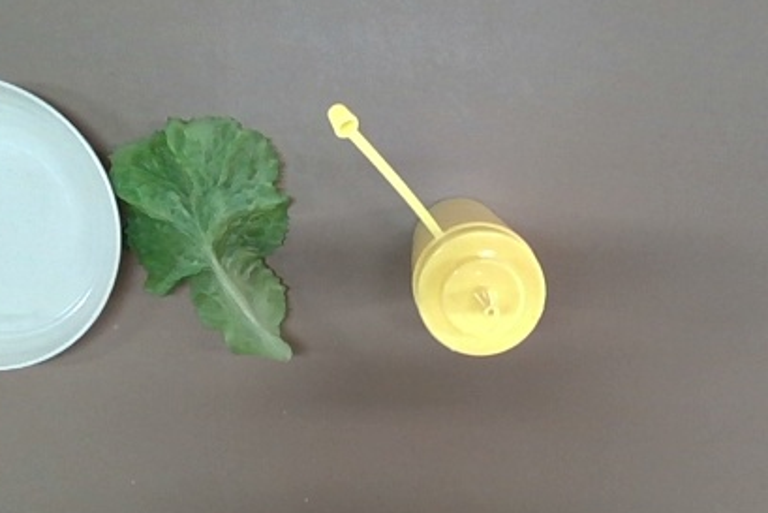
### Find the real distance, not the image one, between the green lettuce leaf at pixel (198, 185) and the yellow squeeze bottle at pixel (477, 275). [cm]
Just about 23.6 cm.

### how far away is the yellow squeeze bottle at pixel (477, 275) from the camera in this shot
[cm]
The depth is 33.5 cm.

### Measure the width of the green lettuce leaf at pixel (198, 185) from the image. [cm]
Around 10.7 cm, I'd say.

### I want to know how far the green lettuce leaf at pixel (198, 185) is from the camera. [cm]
The camera is 48.5 cm from the green lettuce leaf at pixel (198, 185).

